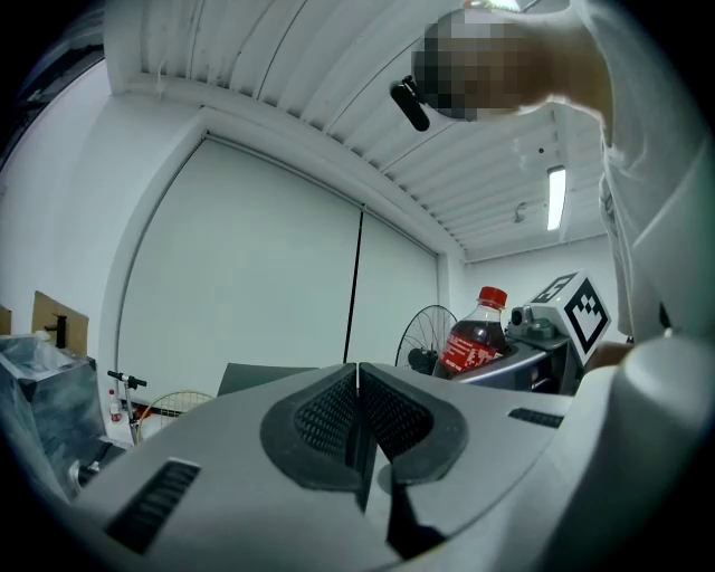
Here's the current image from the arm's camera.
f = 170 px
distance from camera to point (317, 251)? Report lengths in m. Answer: 1.43 m.
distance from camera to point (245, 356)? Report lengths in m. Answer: 0.98 m.
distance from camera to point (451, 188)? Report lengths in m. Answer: 1.75 m.
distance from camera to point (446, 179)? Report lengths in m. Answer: 1.64 m.
